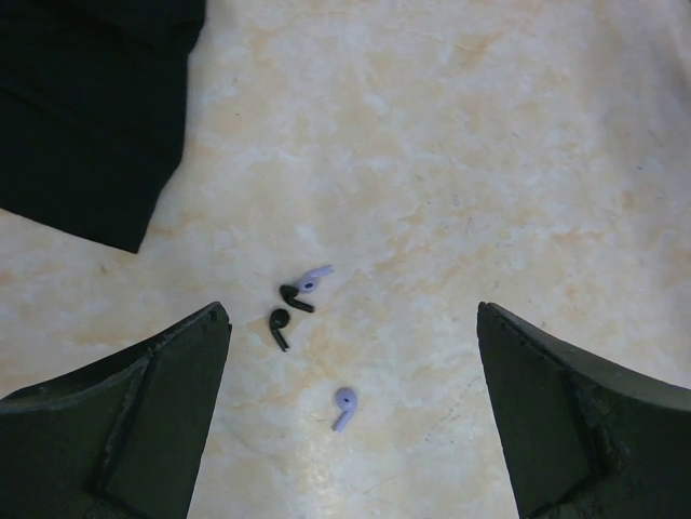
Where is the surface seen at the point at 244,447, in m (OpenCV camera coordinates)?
(-0.079, 0.139, 0.311)

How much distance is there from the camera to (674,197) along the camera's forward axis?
40.9cm

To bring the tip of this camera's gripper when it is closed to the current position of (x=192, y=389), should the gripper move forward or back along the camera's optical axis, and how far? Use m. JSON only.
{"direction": "back", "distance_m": 0.033}

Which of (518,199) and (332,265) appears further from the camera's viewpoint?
(518,199)

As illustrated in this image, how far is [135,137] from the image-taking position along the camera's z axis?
1.030 ft

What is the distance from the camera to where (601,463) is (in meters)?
0.075

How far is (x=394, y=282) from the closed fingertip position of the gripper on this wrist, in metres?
0.204

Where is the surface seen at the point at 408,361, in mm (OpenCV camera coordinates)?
(47, 82, 341)

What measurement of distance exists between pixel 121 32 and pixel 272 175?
0.476ft

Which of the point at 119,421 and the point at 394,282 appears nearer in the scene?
the point at 119,421

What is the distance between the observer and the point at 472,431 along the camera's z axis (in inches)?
13.39

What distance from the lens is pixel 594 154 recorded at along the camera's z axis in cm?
40.2

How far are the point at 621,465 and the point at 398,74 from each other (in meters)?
0.374

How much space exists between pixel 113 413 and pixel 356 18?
0.399 metres

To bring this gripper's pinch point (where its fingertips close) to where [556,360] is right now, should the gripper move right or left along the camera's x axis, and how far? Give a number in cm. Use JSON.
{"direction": "right", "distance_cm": 4.5}

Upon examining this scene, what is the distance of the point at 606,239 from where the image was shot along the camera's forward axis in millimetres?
389

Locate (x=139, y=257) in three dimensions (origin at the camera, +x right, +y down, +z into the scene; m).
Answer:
(-0.162, -0.002, 0.321)

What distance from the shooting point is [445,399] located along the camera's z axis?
34.1 centimetres

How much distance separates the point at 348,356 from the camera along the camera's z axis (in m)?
0.334

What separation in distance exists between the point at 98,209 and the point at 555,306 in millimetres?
379

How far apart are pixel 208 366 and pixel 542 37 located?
448 mm

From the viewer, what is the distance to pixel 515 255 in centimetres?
37.2

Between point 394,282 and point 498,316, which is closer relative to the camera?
point 498,316

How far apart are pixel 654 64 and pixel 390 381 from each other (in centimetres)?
42.3

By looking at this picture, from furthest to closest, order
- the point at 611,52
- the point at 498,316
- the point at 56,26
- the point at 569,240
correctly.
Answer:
the point at 611,52, the point at 569,240, the point at 56,26, the point at 498,316

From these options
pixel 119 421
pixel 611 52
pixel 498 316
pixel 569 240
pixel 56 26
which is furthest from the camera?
pixel 611 52

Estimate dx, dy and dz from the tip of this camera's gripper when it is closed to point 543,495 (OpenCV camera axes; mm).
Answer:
(44, 36, -52)
